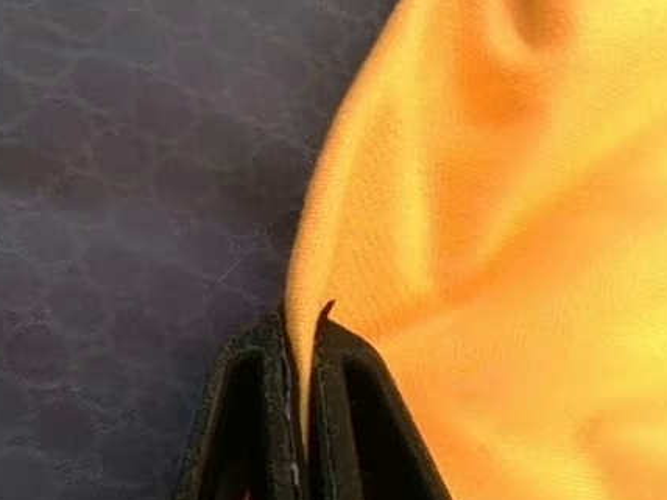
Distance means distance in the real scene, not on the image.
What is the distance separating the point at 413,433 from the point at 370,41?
0.191 feet

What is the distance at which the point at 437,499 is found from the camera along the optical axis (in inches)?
3.84

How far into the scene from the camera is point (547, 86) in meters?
0.14

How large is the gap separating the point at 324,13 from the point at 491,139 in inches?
1.07

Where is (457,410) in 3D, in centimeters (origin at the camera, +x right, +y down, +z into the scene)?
(1.5, 2.0, 12.6)

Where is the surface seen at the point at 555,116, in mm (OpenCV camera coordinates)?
(28, -16, 137)

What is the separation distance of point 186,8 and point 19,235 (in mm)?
36

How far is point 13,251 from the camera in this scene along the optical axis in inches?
4.49

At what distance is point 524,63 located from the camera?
0.450 ft

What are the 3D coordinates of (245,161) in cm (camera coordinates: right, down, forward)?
(-1.1, -1.1, 12.9)

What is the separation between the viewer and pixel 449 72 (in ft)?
0.45

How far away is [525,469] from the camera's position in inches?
5.03

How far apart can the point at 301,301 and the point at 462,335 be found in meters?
0.02

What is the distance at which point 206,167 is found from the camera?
0.13m

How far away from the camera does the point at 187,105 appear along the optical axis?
5.00 inches

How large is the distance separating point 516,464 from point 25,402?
0.198ft

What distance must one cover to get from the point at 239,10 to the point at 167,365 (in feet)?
0.15

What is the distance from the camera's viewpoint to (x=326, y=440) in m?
0.10
